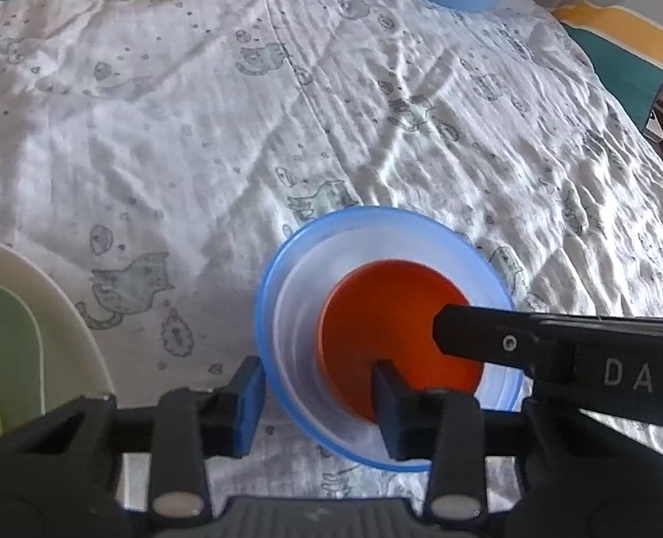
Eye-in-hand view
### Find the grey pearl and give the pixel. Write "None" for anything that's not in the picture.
None

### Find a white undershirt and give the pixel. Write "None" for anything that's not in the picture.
None

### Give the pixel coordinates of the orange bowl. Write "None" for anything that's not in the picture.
(x=393, y=329)

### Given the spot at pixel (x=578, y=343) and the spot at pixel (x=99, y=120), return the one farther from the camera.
The spot at pixel (x=99, y=120) is the more distant one.

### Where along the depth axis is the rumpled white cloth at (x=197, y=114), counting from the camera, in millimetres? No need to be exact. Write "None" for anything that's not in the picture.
I'd estimate 250 mm.

